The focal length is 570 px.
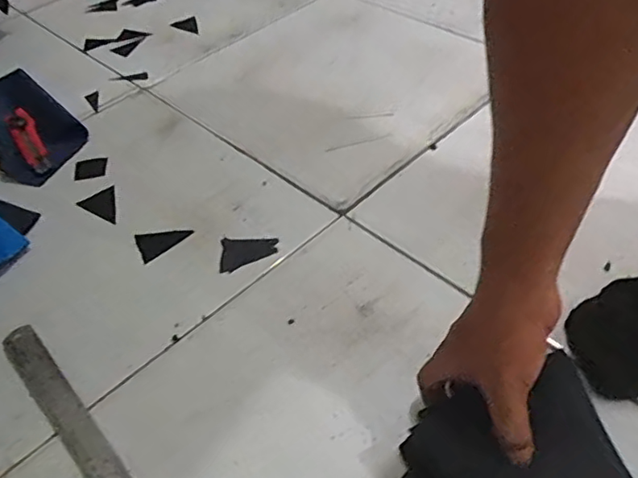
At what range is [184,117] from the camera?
2.496 feet

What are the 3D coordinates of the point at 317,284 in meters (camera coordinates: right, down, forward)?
(-0.001, 0.044, 0.558)

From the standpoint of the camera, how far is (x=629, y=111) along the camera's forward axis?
0.968 feet

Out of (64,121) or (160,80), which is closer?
(64,121)

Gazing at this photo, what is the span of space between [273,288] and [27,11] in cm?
75.8

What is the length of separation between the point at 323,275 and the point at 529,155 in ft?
0.972

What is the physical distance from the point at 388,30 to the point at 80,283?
593 millimetres

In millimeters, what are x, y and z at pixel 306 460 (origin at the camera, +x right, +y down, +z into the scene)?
(-10, 171, 441)

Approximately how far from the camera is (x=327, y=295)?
547 mm

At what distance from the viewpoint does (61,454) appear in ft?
1.498

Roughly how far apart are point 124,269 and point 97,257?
35 millimetres

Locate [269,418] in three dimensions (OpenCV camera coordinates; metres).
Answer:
(-0.040, 0.146, 0.466)

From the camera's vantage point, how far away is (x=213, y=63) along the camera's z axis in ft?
2.783

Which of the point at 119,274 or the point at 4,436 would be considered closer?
the point at 4,436

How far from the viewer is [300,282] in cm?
56.2

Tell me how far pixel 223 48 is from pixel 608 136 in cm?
68.2

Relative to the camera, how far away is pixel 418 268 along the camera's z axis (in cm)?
55.5

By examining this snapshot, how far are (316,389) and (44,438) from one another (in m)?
0.223

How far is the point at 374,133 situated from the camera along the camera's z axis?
71.6 cm

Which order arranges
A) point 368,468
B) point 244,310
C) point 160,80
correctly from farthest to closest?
point 160,80 → point 244,310 → point 368,468

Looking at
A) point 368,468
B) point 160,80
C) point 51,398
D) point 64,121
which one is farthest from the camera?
point 160,80

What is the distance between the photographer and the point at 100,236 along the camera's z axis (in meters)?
0.616

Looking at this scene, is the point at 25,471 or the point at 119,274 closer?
the point at 25,471
